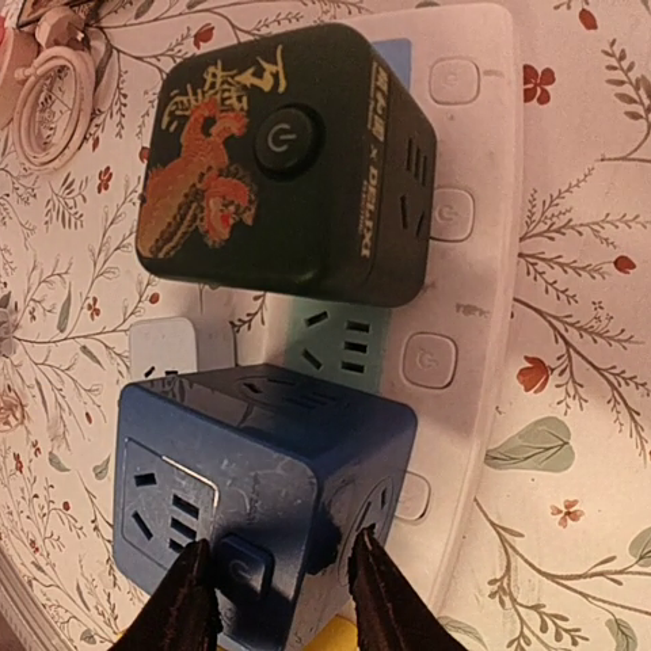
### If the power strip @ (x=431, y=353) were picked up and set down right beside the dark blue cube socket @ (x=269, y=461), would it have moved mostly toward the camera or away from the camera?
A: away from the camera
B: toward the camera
B

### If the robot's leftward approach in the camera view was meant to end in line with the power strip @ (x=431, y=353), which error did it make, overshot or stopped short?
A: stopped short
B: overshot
B

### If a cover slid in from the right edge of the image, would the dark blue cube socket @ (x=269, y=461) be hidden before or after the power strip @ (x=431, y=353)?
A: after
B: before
A

